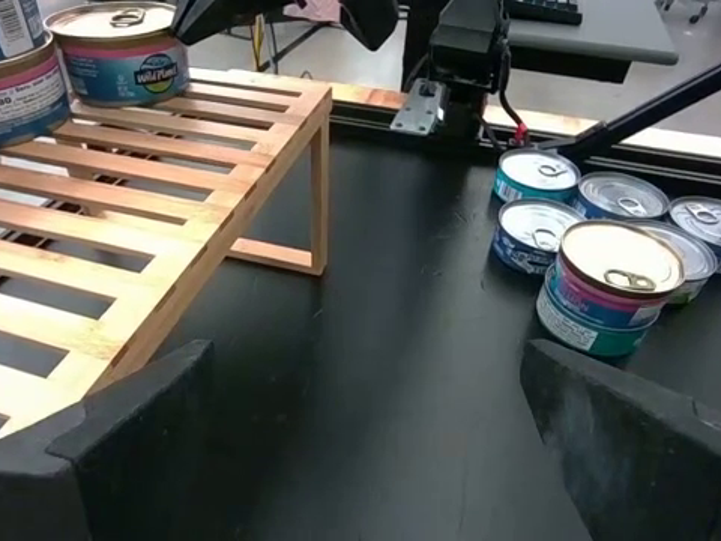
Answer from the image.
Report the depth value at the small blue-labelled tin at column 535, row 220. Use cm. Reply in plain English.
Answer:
The small blue-labelled tin at column 535, row 220 lies at roughly 46.6 cm from the camera.
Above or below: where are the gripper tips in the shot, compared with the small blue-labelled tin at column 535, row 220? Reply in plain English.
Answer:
The gripper tips appear below the small blue-labelled tin at column 535, row 220 in the shot.
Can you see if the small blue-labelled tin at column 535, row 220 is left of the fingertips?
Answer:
no
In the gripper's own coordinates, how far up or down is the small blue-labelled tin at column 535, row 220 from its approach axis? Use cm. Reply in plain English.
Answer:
The TCP, moving up or down in the gripper's own frame to center on the small blue-labelled tin at column 535, row 220, needs to go 5.4 cm down.
